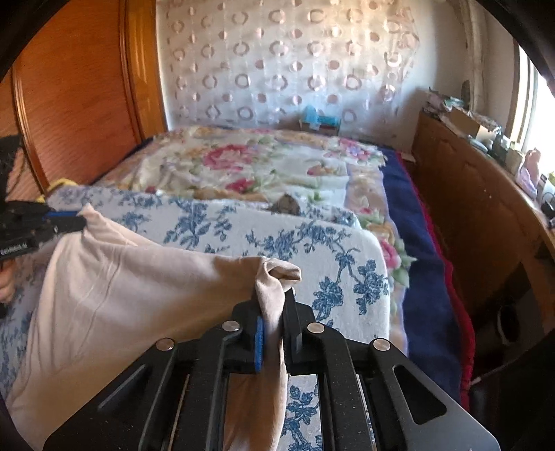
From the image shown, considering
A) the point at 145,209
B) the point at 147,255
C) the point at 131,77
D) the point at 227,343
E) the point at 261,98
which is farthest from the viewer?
the point at 261,98

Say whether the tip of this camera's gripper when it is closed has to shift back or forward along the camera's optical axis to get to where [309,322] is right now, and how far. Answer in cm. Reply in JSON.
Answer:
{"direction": "back", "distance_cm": 4.7}

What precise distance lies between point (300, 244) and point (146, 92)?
85.67 inches

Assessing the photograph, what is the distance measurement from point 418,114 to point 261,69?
1.41 meters

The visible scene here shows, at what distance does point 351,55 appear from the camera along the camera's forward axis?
3.837ft

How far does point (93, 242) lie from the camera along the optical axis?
0.545 ft

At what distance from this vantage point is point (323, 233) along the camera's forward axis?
0.20 meters

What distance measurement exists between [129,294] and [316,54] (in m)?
1.88

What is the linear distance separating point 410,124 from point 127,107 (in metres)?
2.13

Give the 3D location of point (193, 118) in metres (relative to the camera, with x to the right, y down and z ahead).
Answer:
(-0.789, -1.112, 1.835)

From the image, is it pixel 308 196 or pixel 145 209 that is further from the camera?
pixel 308 196

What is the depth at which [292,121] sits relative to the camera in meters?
1.70

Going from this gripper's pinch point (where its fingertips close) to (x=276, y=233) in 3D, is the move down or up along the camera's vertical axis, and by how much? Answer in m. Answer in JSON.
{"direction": "up", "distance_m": 0.033}

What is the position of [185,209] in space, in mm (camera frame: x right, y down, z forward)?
(-101, -23, 236)

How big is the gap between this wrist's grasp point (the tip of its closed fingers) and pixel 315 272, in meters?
0.06

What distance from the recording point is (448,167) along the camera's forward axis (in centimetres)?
98.8

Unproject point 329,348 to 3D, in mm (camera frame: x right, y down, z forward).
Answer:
(20, 41, 63)

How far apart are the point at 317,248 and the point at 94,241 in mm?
231

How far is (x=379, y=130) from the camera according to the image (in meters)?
1.53

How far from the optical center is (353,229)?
0.688 ft

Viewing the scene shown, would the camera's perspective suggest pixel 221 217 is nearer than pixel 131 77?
Yes

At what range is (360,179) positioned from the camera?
80.5cm

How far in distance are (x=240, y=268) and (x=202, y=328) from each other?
0.152 feet

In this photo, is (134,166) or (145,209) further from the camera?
(134,166)

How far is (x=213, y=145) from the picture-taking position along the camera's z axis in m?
1.05

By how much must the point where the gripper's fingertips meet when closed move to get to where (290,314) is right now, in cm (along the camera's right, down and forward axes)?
(0.7, 0.0, -4.2)

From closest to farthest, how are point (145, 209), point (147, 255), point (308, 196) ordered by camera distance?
1. point (147, 255)
2. point (145, 209)
3. point (308, 196)
